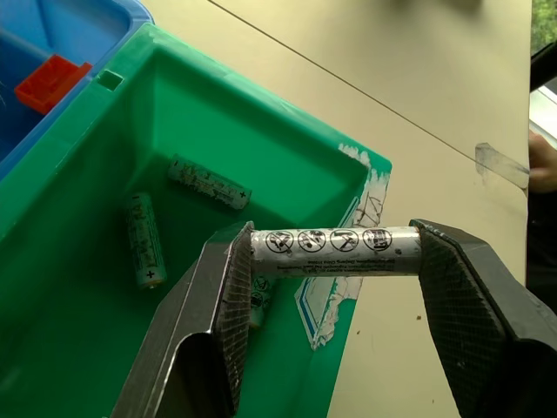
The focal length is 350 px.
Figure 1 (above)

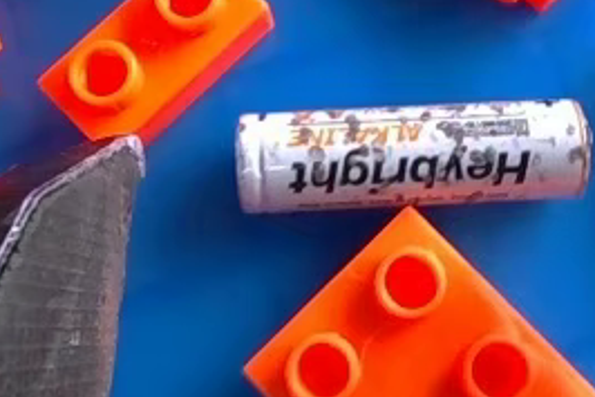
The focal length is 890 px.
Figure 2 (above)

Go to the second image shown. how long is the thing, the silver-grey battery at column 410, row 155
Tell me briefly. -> Somewhere around 4.9 centimeters.
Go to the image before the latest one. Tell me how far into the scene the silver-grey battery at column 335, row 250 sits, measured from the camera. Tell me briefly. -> It's 9.5 centimeters away.
